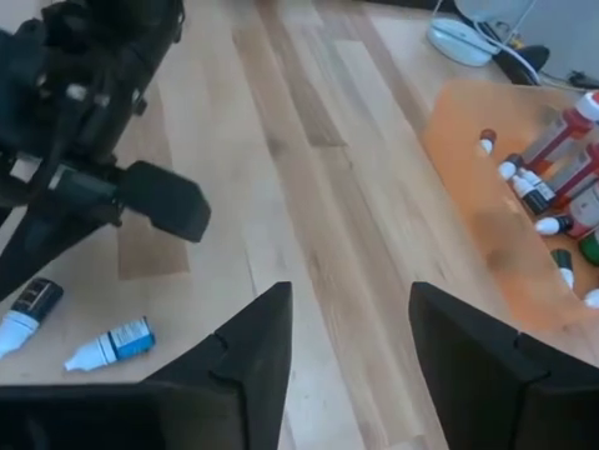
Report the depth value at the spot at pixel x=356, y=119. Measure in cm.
43.9 cm, roughly.
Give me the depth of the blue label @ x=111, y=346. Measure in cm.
About 23.8 cm from the camera.
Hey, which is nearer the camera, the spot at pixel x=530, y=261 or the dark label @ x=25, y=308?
The dark label @ x=25, y=308 is closest.
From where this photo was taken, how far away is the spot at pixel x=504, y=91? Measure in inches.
Roughly 17.2 in from the viewpoint.
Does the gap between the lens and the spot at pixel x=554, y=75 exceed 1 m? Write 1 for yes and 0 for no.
1
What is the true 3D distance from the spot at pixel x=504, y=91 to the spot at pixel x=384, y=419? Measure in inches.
approx 14.3 in
